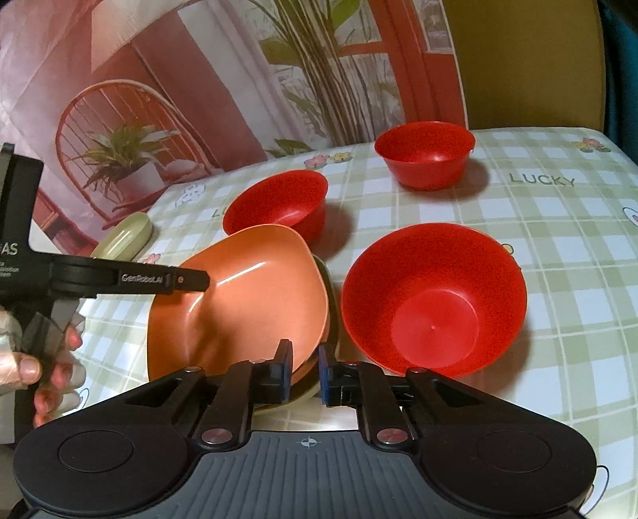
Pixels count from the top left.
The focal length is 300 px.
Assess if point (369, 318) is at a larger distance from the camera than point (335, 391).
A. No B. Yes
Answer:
B
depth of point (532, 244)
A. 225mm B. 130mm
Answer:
A
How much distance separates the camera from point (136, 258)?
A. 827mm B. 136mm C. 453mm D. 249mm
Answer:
C
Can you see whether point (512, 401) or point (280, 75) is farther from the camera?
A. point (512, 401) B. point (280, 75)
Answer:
B
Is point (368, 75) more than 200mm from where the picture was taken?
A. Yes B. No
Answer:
A
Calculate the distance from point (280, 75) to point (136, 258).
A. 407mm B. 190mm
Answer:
A
